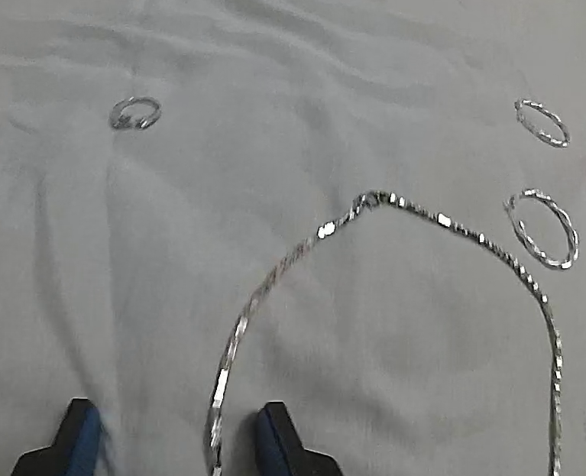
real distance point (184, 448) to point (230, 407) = 1.6 centimeters
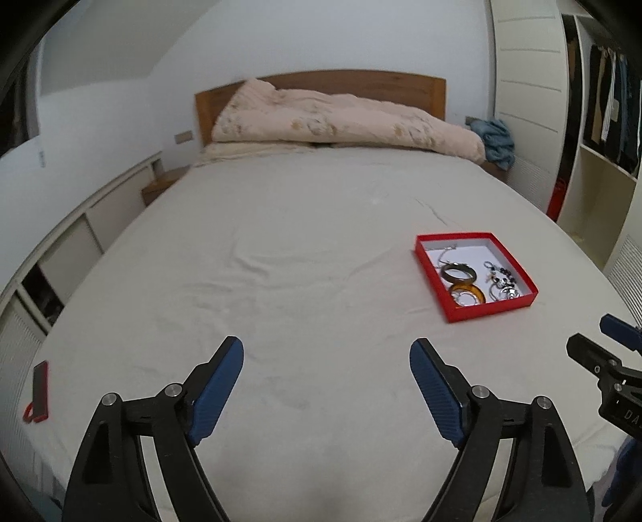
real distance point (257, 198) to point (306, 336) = 56.8 centimeters
